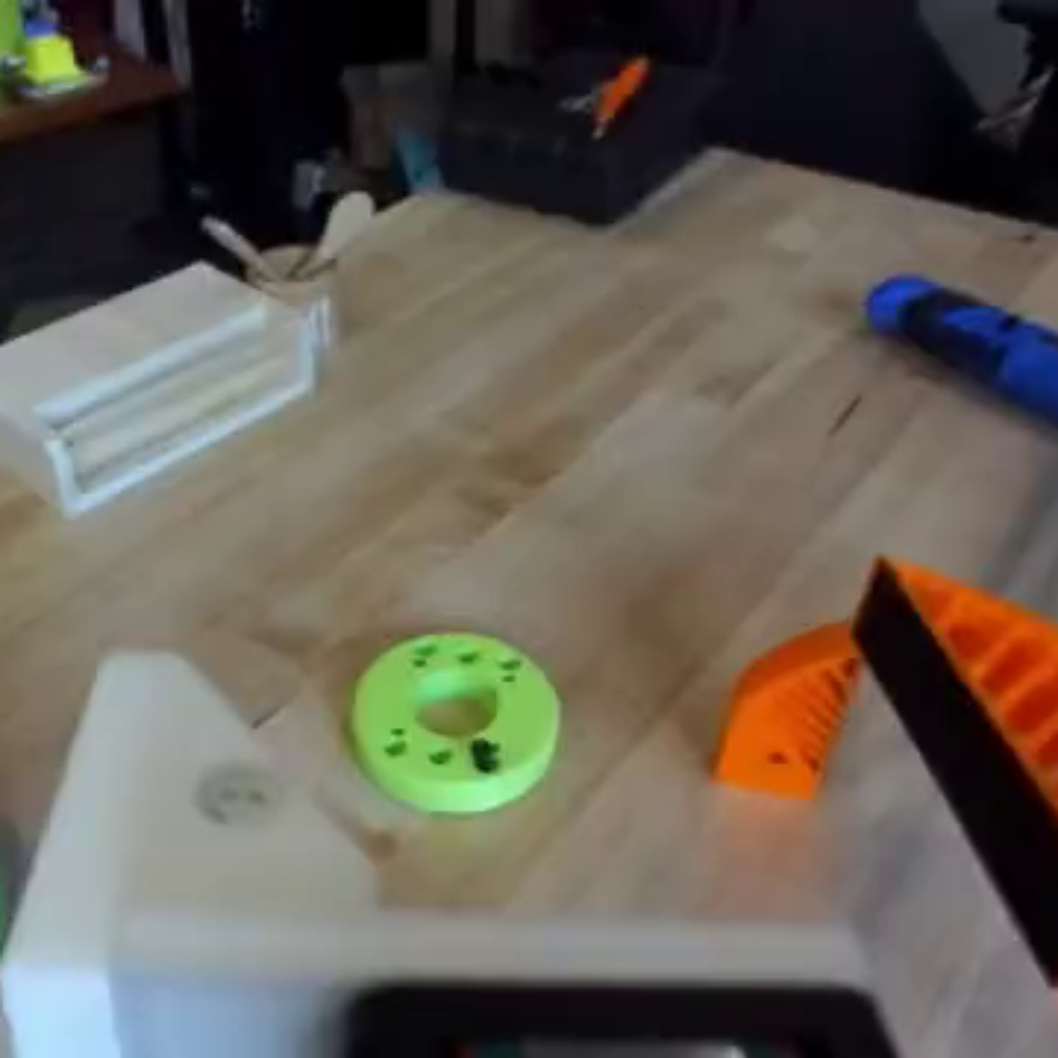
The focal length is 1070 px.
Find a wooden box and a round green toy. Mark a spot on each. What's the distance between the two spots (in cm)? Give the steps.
Wooden box: at (107, 395), depth ≈ 60.2 cm
Round green toy: at (454, 700), depth ≈ 47.5 cm
Difference across the image ≈ 24.0 cm
Depth difference = 60.2 - 47.5 = 12.7 cm
Distance = √(difference across the image² + depth difference²) = √(24.0² + 12.7²) = 27.2 cm
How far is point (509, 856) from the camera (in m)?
0.420
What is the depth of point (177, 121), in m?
2.443
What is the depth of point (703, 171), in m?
0.927
